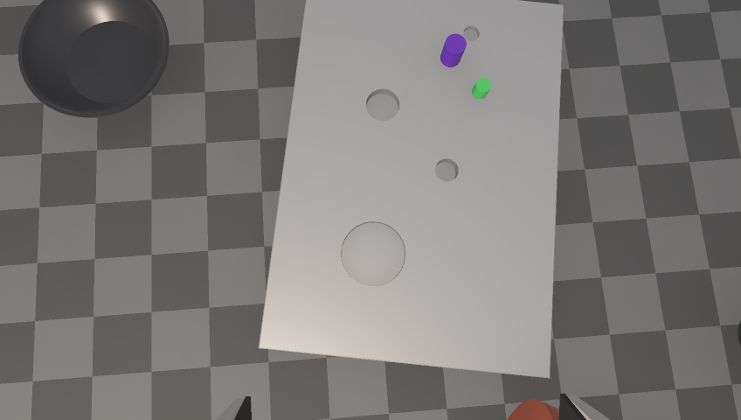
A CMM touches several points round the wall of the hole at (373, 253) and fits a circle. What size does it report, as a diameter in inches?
1.4 inches.
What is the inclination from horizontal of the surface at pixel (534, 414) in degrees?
90 deg.
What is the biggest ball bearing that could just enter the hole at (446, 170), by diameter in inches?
0.5 inches.
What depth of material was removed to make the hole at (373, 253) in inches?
0.2 inches.
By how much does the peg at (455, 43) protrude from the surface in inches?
0.6 inches.
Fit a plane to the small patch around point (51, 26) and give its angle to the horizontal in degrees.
51 deg.
